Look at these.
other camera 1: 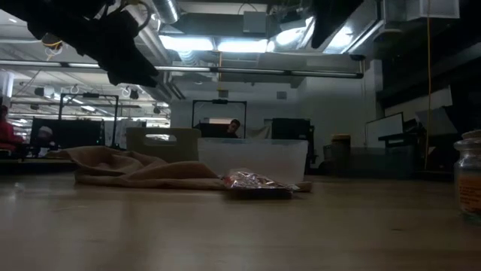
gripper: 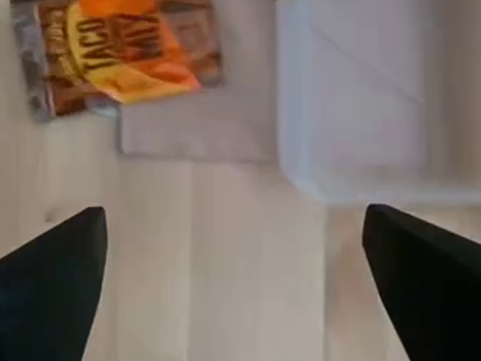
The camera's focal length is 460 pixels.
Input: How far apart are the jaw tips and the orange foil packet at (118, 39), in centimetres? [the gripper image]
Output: About 21.0 centimeters.
